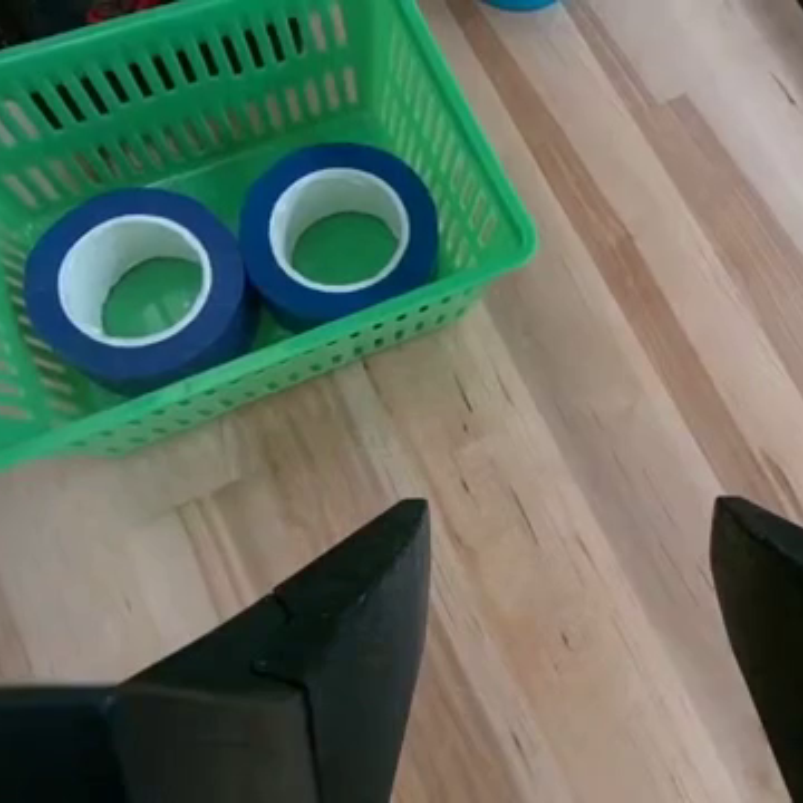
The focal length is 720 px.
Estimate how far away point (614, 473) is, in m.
0.239
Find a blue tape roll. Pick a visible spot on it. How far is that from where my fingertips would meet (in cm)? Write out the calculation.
Where the fingertips would meet: at (581, 527), depth ≈ 10.9 cm
Blue tape roll: at (130, 226), depth ≈ 21.9 cm
Forward = object depth - fingertip depth = 21.9 - 10.9 = 11.0 cm
Right of the fingertips ≈ -12.7 cm
Down from the fingertips ≈ -7.3 cm
Distance = √(forward² + right² + down²) = √(11.0² + (-12.7)² + (-7.3)²) = 18.3 cm
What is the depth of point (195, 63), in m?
0.218
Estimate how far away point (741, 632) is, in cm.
9.4
